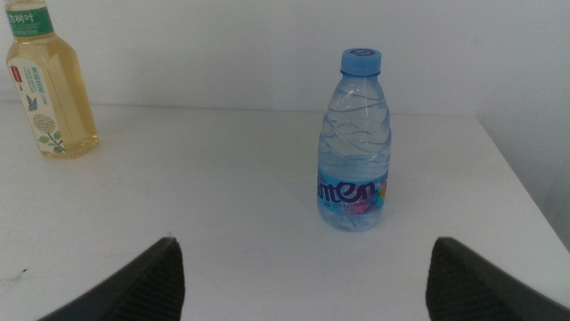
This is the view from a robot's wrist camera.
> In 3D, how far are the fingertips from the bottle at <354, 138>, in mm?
About 231mm.
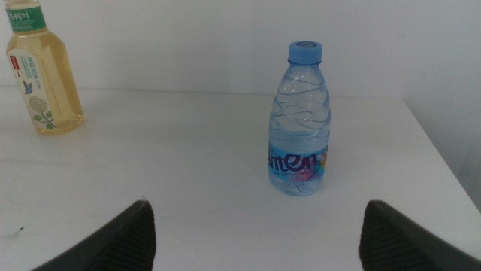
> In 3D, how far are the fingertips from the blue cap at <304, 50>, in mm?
About 229mm.
